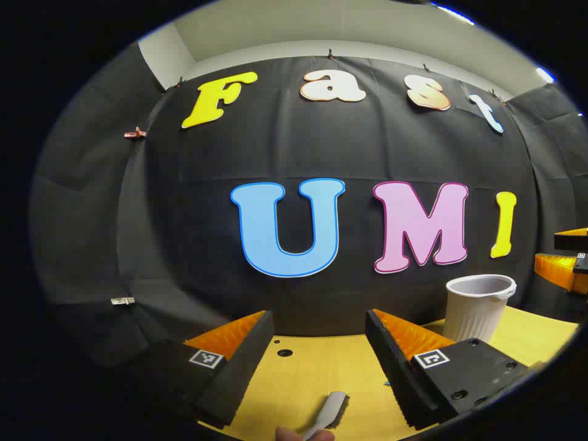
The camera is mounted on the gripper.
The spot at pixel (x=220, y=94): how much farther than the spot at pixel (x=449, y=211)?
The spot at pixel (x=220, y=94) is more remote from the camera than the spot at pixel (x=449, y=211) by 143 millimetres.
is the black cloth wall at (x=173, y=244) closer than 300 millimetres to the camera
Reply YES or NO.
NO
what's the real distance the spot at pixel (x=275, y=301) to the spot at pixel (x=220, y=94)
The spot at pixel (x=275, y=301) and the spot at pixel (x=220, y=94) are 1000 millimetres apart.
